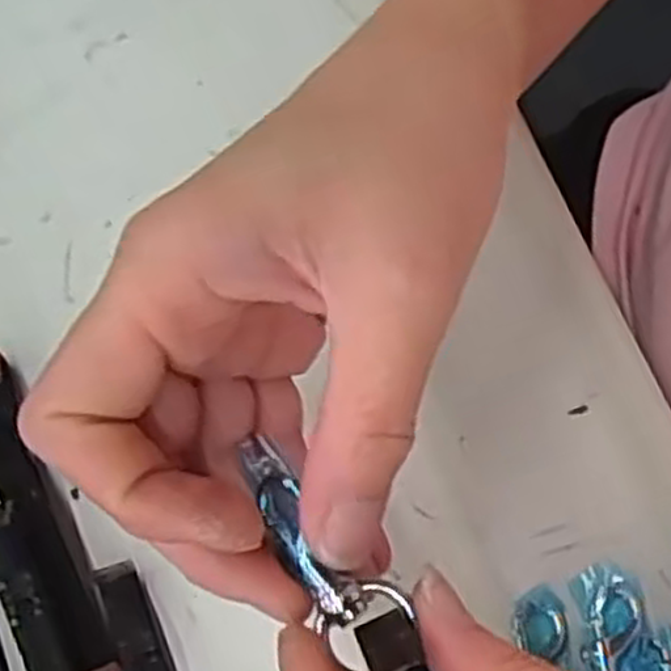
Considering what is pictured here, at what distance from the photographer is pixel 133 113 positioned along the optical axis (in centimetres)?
33.8

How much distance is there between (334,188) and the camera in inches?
7.74

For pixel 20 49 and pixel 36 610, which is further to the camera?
pixel 20 49

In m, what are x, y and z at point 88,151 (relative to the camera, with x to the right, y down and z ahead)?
(-0.079, -0.058, 0.336)

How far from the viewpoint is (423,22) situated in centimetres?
21.8

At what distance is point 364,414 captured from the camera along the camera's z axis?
0.195 metres

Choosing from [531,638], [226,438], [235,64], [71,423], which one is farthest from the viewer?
[235,64]

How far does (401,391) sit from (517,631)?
3.93 inches

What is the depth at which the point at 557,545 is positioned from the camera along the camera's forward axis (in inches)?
10.49

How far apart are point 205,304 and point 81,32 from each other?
0.619 ft

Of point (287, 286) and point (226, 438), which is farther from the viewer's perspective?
point (226, 438)

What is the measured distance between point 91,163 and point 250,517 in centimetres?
17.5

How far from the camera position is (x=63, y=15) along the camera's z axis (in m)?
0.353

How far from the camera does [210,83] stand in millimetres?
337

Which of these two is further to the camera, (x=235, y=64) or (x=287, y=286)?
(x=235, y=64)

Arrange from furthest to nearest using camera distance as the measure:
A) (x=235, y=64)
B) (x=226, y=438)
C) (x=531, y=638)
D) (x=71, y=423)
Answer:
(x=235, y=64) → (x=531, y=638) → (x=226, y=438) → (x=71, y=423)

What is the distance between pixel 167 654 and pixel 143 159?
157mm

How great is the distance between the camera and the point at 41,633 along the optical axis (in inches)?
10.51

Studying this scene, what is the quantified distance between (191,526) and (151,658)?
100 millimetres

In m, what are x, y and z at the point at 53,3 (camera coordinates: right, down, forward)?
(-0.093, -0.110, 0.356)

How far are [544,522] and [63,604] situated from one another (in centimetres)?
13.6

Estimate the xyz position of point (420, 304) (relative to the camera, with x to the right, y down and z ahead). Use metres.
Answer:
(0.017, -0.006, 0.195)

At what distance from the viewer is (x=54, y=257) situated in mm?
327
